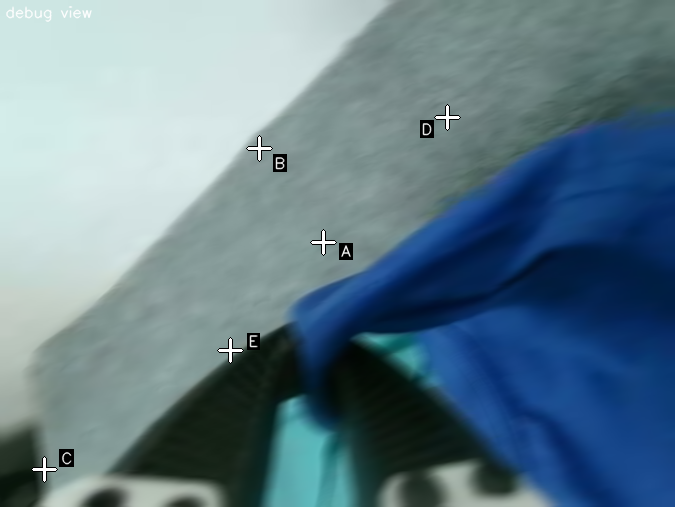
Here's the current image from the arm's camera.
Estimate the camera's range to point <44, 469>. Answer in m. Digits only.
0.486
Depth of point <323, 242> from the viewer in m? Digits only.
0.350
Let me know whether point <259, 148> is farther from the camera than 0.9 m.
No
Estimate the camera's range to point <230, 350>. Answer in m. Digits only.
0.377
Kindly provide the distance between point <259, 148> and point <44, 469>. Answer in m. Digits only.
0.396
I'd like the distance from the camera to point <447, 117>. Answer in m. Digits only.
0.315
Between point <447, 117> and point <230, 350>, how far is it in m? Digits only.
0.237
